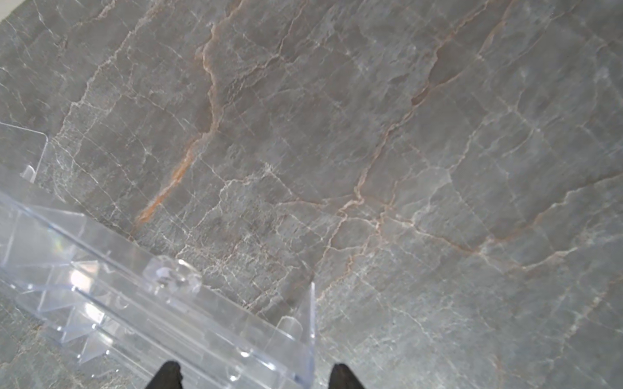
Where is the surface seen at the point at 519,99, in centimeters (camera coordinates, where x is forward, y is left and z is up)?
(17.4, -10.2, 4.4)

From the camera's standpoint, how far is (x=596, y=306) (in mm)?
172

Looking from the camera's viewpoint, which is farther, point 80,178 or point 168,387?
point 80,178

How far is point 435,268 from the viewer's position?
173mm

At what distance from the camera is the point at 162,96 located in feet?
0.58

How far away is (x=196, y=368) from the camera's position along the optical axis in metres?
0.17

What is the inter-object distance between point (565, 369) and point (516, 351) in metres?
0.02

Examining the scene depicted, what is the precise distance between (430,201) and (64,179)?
22.9cm

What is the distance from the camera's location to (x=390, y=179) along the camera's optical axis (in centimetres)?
17.4

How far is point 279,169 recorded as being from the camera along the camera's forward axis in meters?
0.17

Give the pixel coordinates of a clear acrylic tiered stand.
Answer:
[88, 263]

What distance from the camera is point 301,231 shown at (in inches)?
6.85

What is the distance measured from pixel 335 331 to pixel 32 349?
211 mm

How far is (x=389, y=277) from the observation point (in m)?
0.17

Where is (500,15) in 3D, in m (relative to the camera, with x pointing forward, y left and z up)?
(0.175, -0.092, 0.084)

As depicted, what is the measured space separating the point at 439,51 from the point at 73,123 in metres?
0.23
